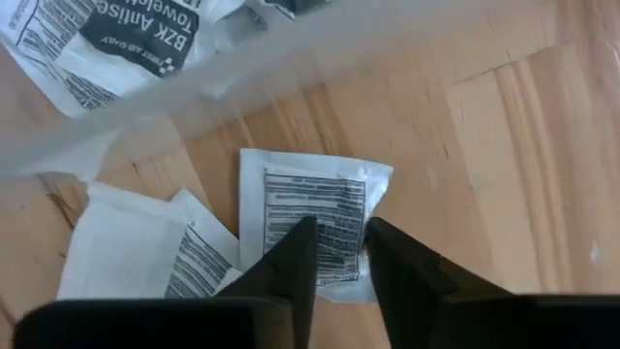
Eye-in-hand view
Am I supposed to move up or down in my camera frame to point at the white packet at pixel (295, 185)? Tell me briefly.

Up in the wrist-cam view.

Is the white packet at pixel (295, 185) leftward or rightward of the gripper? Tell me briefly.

Left!

